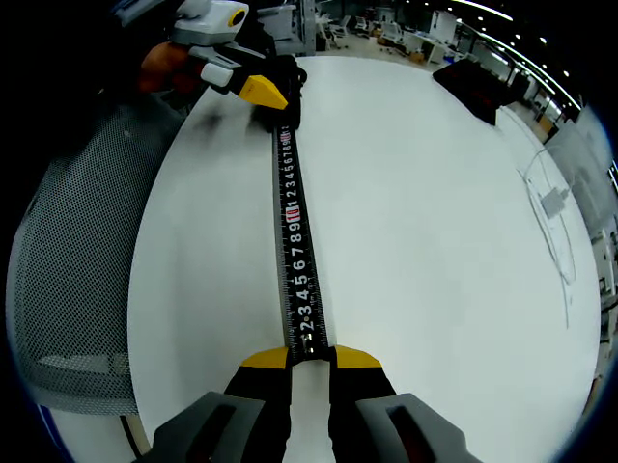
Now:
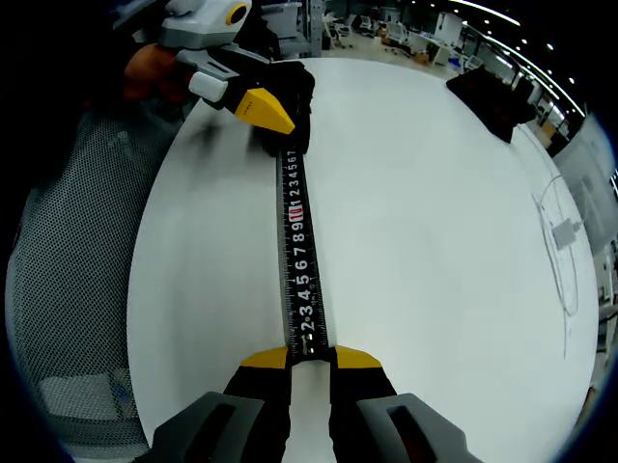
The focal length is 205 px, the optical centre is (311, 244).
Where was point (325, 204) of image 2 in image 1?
[316, 171]
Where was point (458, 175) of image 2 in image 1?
[440, 150]
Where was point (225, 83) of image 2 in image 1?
[231, 71]
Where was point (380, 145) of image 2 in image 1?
[366, 126]
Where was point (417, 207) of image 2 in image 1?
[400, 174]
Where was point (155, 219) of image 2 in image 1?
[162, 192]
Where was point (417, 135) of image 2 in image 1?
[402, 119]
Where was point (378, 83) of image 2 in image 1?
[367, 77]
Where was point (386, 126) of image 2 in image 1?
[373, 112]
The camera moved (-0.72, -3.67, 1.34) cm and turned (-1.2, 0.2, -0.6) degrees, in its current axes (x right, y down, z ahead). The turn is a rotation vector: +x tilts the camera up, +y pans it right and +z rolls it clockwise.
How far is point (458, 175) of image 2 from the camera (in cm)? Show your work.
Match in image 1: (440, 150)
Lens distortion: too large to triangulate
Estimated depth ~ 17.1 cm
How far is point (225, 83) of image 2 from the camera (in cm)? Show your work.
Match in image 1: (231, 71)
Lens distortion: too large to triangulate
Estimated depth ~ 11.8 cm
